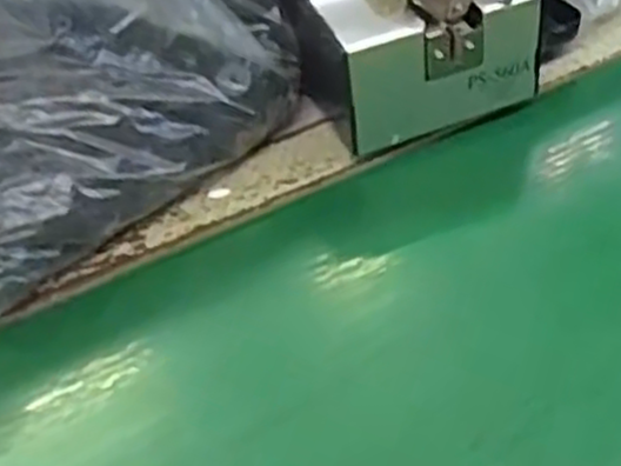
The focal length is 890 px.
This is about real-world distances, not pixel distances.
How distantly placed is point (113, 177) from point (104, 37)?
0.235 ft

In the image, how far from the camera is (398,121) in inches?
20.26

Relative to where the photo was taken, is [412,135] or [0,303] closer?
[0,303]

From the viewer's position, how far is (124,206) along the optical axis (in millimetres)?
493

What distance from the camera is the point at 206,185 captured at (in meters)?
0.53

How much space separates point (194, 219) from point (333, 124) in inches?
4.20

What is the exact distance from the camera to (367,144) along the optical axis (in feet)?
1.70

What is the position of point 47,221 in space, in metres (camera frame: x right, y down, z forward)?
(-0.126, -0.007, 0.473)

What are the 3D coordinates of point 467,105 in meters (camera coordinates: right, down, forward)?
(0.094, -0.077, 0.527)

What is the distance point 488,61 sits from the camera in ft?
1.68

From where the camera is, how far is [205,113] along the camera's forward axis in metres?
0.51

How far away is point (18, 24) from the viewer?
1.536ft

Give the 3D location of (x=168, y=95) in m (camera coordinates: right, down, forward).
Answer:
(-0.074, -0.075, 0.497)

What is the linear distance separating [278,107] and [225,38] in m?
0.05

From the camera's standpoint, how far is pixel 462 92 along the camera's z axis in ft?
1.71

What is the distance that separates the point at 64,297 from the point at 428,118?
218 millimetres

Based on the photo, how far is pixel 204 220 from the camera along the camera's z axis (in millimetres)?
509

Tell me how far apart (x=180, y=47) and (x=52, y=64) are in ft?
0.21

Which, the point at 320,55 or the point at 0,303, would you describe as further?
the point at 320,55

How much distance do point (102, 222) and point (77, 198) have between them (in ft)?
0.06
